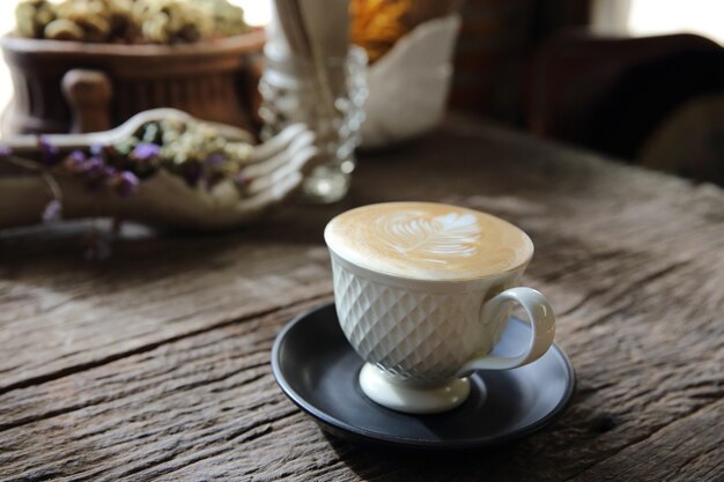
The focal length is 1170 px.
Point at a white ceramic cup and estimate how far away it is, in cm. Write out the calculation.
Location: (431, 330)
Endpoints: (341, 327), (554, 332)
Size in pixels = √((554 − 341)² + (332 − 327)²) = 213 px
True size ≈ 10.1 cm
Distance from the camera = focal length × true size / size in pixels = 1170 × 10.1 / 213 = 55.5 cm
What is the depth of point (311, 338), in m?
0.628
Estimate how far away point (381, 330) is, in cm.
55.9
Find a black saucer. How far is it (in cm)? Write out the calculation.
Location: (462, 427)
Endpoints: (274, 373), (566, 406)
Size in pixels = √((566 − 274)² + (406 − 373)²) = 294 px
True size ≈ 14.7 cm
Distance from the camera = focal length × true size / size in pixels = 1170 × 14.7 / 294 = 58.5 cm
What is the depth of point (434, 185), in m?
0.930
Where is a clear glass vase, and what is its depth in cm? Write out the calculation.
Location: (325, 123)
Endpoints: (303, 65), (340, 199)
Size in pixels = √((340 − 303)² + (199 − 65)²) = 139 px
True size ≈ 10.6 cm
Distance from the camera = focal length × true size / size in pixels = 1170 × 10.6 / 139 = 89.2 cm
